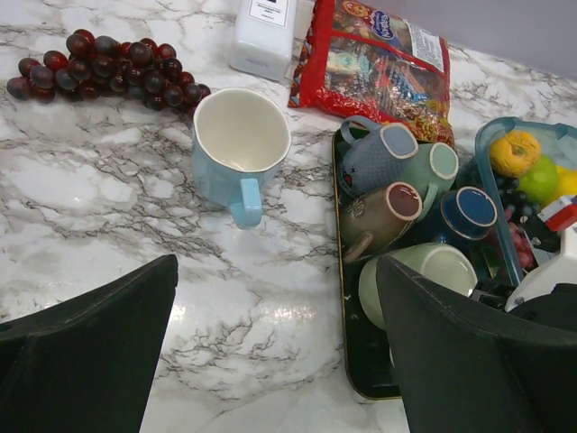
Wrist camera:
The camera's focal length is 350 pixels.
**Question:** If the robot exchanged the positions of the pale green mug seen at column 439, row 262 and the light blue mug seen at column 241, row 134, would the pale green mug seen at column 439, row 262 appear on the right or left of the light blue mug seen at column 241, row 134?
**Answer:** Left

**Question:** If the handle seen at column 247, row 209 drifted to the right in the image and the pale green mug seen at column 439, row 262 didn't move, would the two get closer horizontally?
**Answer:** Yes

